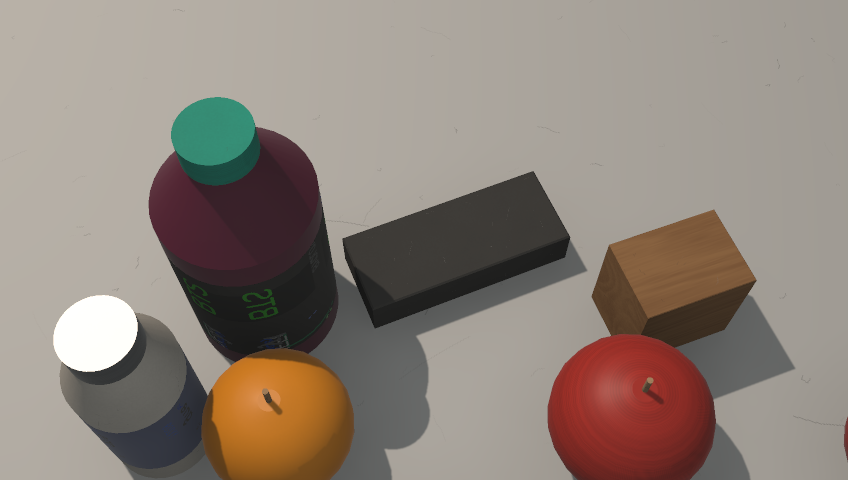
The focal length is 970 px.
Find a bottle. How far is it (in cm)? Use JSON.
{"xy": [131, 385], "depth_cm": 35.9}
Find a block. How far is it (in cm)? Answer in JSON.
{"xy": [673, 281], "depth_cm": 41.9}
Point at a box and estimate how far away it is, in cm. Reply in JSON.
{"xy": [455, 248], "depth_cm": 46.2}
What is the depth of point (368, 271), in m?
0.456
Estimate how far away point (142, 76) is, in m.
0.541
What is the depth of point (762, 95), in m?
0.534
